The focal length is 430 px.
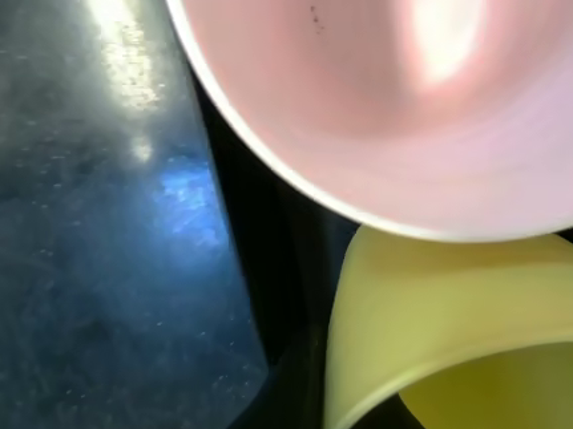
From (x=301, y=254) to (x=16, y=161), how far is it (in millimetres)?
98

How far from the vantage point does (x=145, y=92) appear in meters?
0.14

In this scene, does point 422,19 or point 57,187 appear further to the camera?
point 57,187

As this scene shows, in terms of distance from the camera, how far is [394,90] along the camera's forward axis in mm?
121

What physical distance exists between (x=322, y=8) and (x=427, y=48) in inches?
1.24

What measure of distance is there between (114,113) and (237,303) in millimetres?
75

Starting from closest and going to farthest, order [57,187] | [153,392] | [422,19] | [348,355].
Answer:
[348,355] → [422,19] → [57,187] → [153,392]

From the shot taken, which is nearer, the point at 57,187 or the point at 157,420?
the point at 57,187

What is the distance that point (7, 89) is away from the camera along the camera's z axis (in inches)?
5.41

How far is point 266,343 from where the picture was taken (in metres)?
0.15

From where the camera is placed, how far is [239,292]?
0.15m

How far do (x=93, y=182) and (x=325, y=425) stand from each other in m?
0.11

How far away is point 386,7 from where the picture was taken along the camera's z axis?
4.58 inches

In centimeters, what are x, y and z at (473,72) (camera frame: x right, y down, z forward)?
(5.1, -3.9, 11.6)

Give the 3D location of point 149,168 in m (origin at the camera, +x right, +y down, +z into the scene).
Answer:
(-0.044, -0.015, 0.142)

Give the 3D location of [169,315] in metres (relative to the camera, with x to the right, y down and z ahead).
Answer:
(-0.042, 0.037, 0.158)

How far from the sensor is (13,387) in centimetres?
17.1

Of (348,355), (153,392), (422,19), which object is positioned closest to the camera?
(348,355)

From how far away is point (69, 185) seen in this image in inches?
5.74

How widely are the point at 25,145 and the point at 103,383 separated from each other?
0.09 meters

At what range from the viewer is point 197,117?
0.14 m

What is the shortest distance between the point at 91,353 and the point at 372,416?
0.443 ft

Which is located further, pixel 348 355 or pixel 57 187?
pixel 57 187
